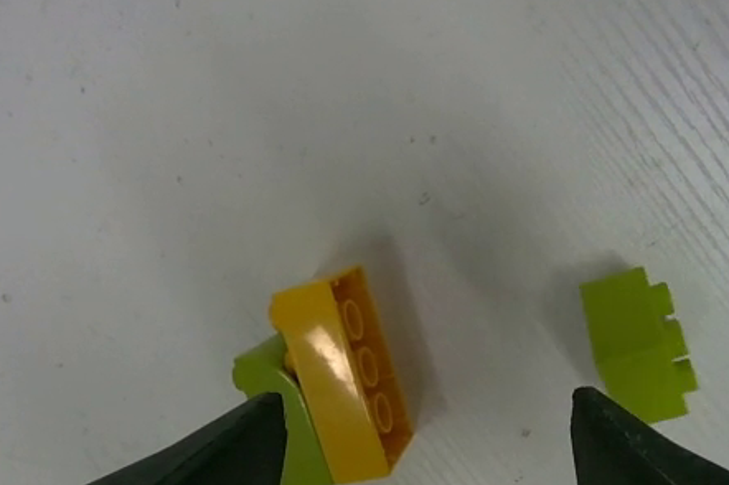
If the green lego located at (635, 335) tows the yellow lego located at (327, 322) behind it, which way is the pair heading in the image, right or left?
Right.
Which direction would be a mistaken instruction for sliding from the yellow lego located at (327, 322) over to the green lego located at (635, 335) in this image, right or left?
Left.
